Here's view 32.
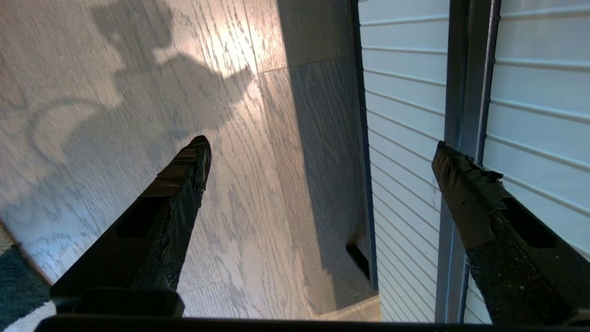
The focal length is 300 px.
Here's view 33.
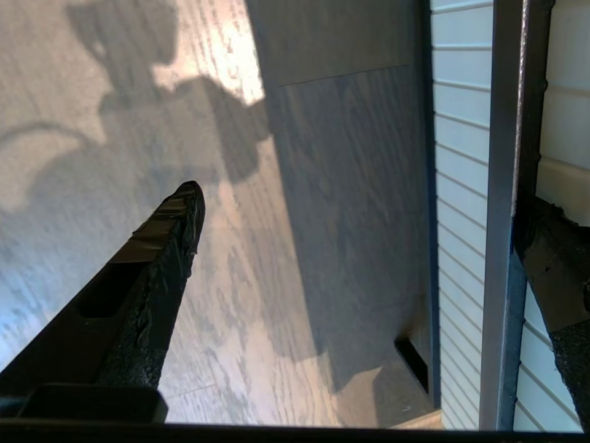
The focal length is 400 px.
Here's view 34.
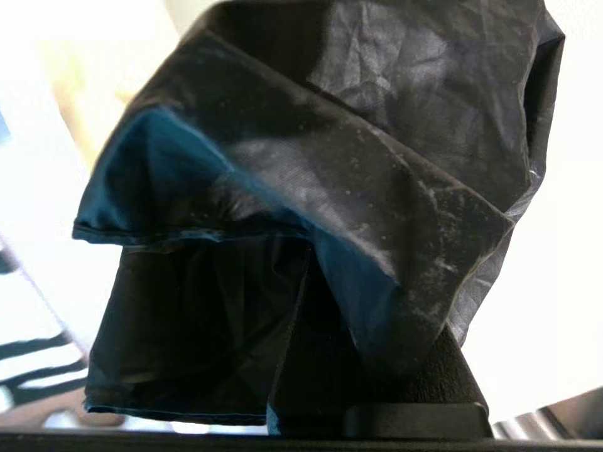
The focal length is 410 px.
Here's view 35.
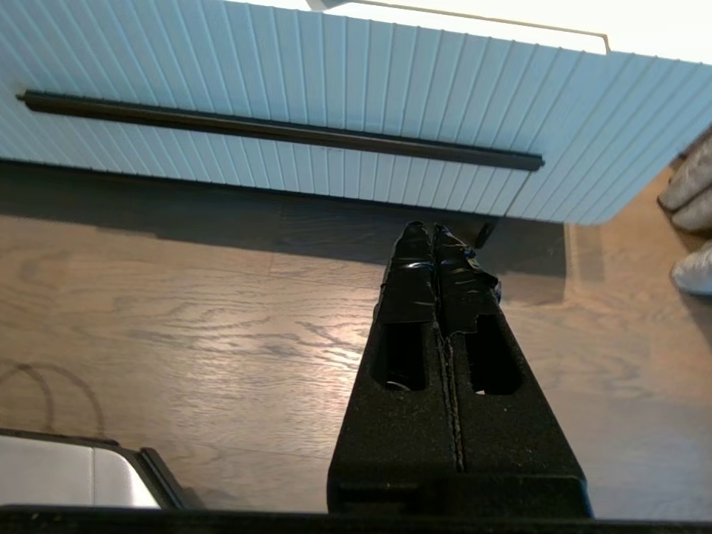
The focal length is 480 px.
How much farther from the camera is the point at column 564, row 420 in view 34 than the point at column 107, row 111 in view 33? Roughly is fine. 277 mm
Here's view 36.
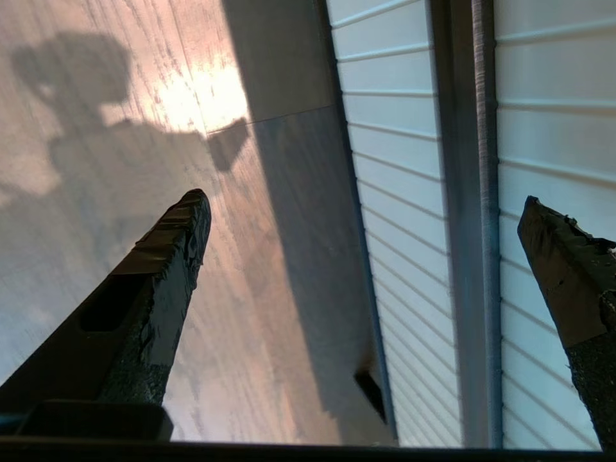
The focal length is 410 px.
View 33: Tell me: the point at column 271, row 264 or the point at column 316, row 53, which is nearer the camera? the point at column 316, row 53
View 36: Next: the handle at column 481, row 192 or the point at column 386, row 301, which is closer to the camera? the handle at column 481, row 192
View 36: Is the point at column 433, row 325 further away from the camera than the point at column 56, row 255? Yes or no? no
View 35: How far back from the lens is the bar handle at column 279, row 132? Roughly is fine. approximately 553 mm
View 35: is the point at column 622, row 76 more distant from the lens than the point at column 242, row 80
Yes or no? no
